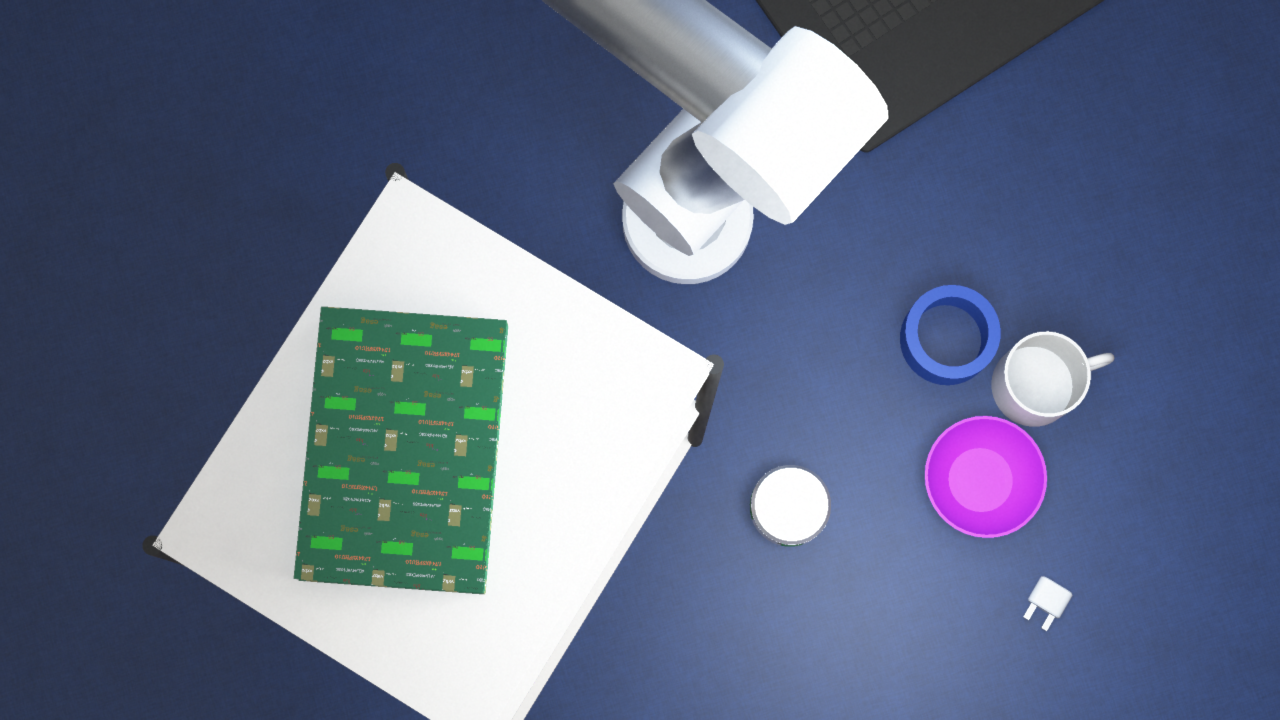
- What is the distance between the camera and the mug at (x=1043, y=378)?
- 2.24 m.
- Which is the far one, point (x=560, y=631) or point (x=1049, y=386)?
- Point (x=1049, y=386).
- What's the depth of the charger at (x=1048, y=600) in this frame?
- 2.19 m.
